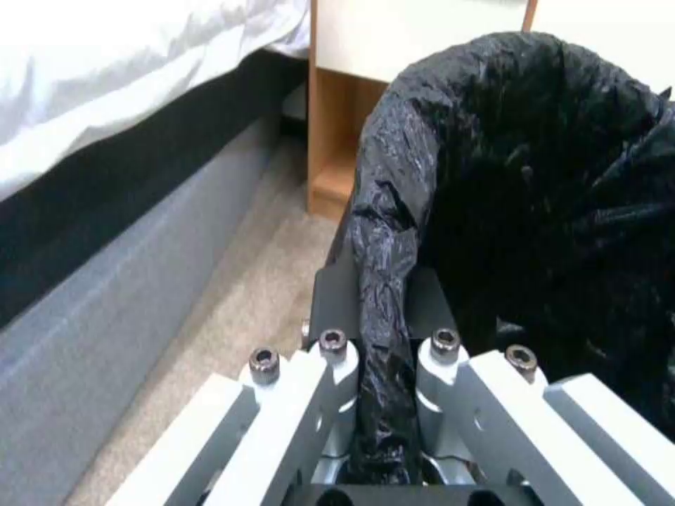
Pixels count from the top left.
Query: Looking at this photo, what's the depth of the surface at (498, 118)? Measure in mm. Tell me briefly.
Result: About 160 mm.
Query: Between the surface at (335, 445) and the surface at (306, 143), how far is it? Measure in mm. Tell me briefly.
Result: ~1101 mm
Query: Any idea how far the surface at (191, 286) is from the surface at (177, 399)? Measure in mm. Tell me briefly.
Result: Estimated: 162 mm.
